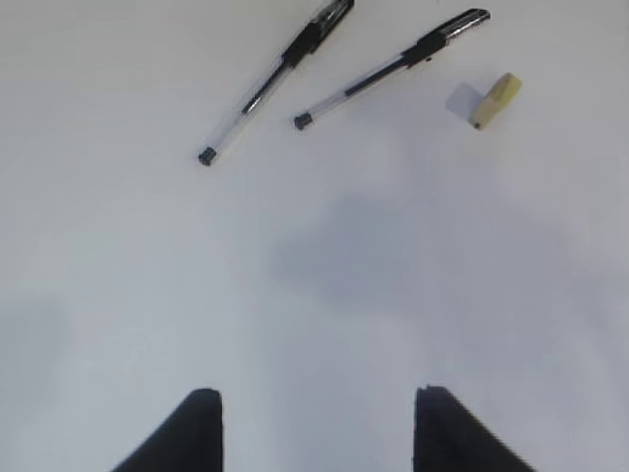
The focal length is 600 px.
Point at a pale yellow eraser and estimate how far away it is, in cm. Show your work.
Position in the image: (507, 85)
Endpoints: (477, 127), (515, 77)
Apparent size = sqrt((515 - 477)^2 + (127 - 77)^2) = 63 px
Physical size ≈ 3.7 cm
Depth = focal length * physical size / apparent size = 600 * 3.7 / 63 = 35.2 cm
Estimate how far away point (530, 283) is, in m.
0.367
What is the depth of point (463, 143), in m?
0.380
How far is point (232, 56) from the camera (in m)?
0.370
